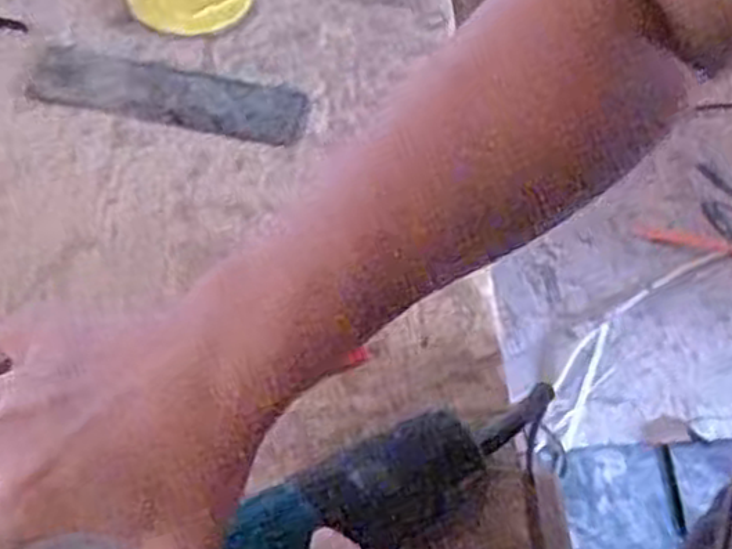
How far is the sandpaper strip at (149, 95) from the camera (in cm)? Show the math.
Edge pixels: (31, 69), (306, 122)
Actual size ≈ 20.6 cm
Size in the image = √((306 - 31)² + (122 - 69)²) = 280 px
Focal length ≈ 1000 px
Distance from the camera = focal length × actual size / size in the image = 1000 × 20.6 / 280 = 73.6 cm
